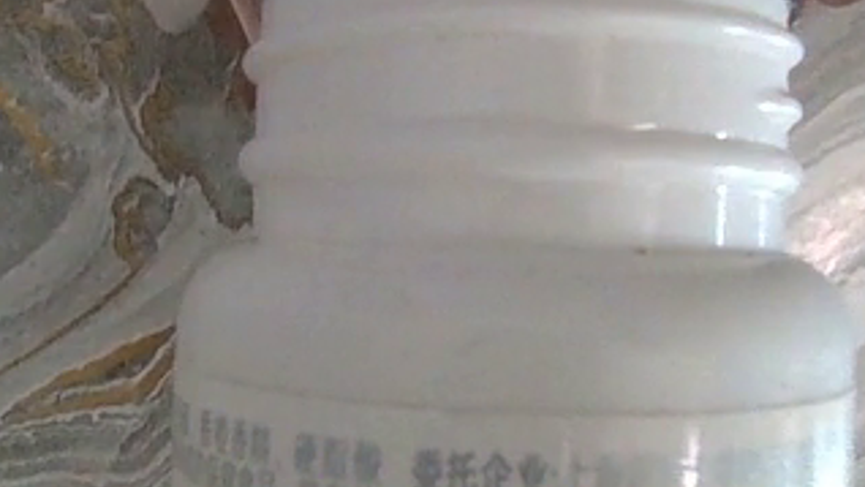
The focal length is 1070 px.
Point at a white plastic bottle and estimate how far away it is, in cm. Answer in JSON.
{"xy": [515, 371], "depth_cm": 5.6}
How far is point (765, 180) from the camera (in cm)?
6.6
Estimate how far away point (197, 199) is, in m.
0.12
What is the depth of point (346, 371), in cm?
5.8
